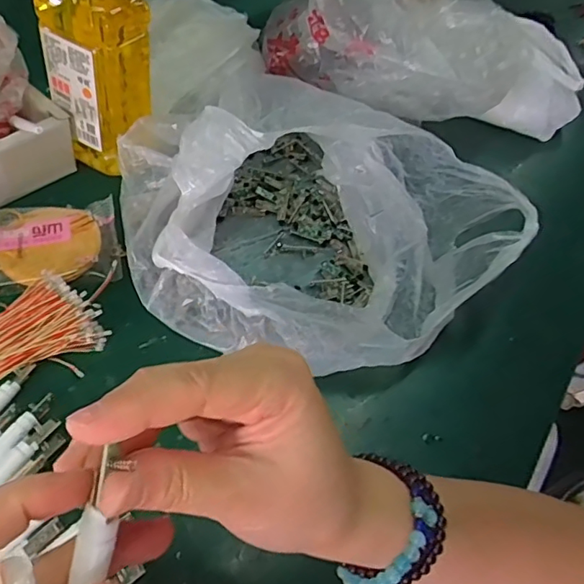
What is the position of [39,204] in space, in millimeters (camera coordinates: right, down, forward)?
(-235, -82, 481)

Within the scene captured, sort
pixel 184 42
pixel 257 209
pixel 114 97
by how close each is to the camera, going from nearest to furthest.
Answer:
pixel 114 97 → pixel 257 209 → pixel 184 42

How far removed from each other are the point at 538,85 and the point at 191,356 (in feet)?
1.720

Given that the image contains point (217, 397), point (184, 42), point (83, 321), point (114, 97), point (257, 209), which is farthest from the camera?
point (184, 42)

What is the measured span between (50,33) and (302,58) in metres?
0.276

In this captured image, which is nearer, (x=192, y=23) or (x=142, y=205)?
(x=142, y=205)

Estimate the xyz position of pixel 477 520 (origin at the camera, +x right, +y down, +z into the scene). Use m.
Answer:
(0.085, 0.105, 0.269)

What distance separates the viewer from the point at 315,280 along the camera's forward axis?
47.8 cm

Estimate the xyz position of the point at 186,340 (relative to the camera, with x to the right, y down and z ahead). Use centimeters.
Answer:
(-8.2, 3.7, 41.7)

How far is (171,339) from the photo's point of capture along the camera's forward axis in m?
0.417

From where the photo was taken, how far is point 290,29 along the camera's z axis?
2.047ft

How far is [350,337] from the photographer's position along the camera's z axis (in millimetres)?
404

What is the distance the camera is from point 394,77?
0.562 meters

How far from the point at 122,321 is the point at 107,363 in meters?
0.036

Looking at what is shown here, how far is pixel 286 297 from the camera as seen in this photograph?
1.305ft

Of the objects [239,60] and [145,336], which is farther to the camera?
[239,60]

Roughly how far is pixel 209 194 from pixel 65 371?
0.169 m

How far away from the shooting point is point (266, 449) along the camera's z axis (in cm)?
18.8

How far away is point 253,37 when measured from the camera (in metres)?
0.681

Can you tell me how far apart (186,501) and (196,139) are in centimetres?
30.9

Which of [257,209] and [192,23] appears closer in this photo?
[257,209]

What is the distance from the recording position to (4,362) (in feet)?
1.215

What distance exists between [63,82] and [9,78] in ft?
0.215
